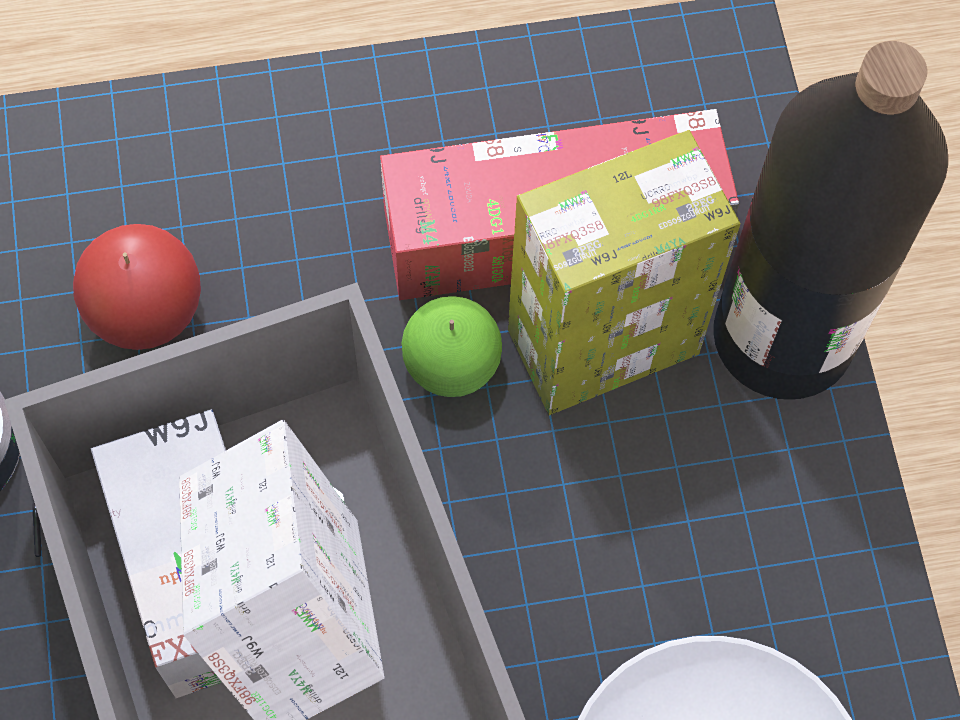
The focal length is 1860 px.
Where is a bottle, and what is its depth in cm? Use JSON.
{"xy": [830, 224], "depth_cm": 91.6}
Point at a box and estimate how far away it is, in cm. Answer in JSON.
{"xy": [275, 579], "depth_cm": 84.3}
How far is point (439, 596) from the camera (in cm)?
107.6
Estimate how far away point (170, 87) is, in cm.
120.5
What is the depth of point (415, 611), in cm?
107.2
